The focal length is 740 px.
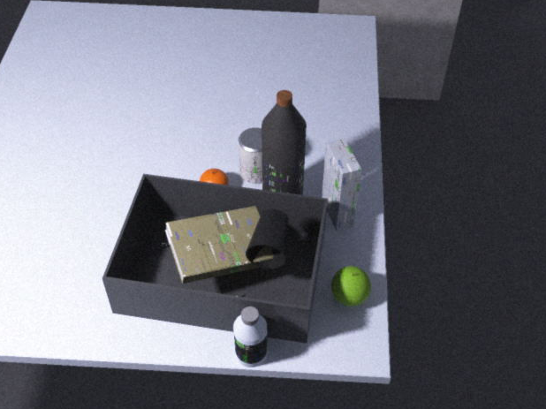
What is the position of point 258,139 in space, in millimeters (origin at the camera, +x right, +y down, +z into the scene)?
(-31, -141, 1586)

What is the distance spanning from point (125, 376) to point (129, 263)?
3.209 ft

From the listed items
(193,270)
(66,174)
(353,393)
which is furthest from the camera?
(353,393)

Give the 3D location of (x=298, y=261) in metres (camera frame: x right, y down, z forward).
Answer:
(0.052, 0.116, 1.513)

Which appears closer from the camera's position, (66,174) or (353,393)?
(66,174)

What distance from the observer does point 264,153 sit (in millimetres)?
1468

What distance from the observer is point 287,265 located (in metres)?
1.51

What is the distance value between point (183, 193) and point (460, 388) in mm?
1262

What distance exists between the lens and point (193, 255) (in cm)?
138.4

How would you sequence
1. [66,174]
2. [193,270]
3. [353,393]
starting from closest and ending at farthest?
1. [193,270]
2. [66,174]
3. [353,393]

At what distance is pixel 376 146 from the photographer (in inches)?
67.97

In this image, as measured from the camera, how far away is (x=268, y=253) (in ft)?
4.64

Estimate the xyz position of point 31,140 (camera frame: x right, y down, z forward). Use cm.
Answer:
(-56.7, -15.1, 173.6)

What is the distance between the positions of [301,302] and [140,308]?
0.31 meters

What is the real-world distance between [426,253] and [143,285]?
5.014 feet

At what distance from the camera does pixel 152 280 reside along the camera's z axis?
4.865 ft

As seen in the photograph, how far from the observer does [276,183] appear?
150.7 centimetres

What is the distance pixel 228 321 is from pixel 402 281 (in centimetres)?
130.7

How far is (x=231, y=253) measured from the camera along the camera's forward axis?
4.597 ft

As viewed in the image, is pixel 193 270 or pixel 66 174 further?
pixel 66 174

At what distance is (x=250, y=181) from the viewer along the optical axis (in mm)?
1644

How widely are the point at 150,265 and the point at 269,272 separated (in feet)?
0.79
